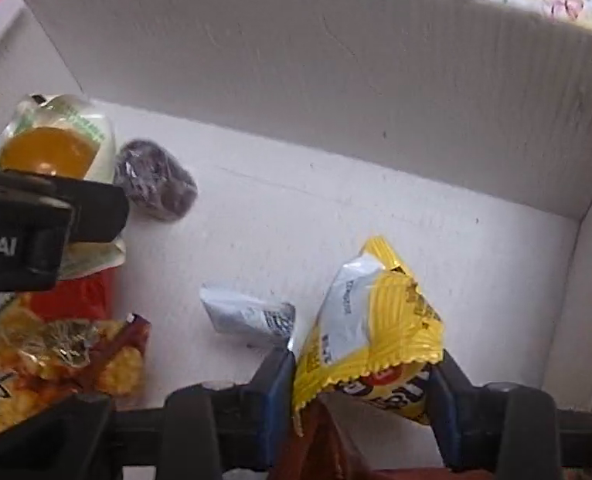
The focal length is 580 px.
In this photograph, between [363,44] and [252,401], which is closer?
[252,401]

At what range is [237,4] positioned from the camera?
20.3cm

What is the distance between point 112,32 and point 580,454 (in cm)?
24.9

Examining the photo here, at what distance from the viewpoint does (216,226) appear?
26.7 centimetres

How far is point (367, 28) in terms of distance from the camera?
0.189 m

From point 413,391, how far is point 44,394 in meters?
0.131

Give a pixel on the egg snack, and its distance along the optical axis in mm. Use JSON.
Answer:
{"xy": [52, 150], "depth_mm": 182}

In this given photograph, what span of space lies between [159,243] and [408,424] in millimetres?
140

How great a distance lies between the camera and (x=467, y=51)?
0.583ft

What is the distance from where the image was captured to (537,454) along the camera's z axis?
0.071 meters

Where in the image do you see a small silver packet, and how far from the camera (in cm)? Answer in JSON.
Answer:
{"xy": [250, 315], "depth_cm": 19.1}

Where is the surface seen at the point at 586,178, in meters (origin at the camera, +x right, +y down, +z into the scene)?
(0.114, -0.024, 0.205)

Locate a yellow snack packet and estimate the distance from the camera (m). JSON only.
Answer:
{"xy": [373, 328], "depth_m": 0.128}

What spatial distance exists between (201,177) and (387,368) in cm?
18.2

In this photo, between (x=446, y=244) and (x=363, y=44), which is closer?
(x=363, y=44)

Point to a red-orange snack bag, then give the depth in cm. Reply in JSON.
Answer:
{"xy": [49, 361], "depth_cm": 18.5}

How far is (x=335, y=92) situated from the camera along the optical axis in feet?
0.750

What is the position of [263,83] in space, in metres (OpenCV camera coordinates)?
(-0.015, -0.067, 0.243)

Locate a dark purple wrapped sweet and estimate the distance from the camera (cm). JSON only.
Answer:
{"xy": [158, 181], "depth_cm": 25.0}

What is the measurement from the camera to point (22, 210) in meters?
0.107

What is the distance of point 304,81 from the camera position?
0.230 metres
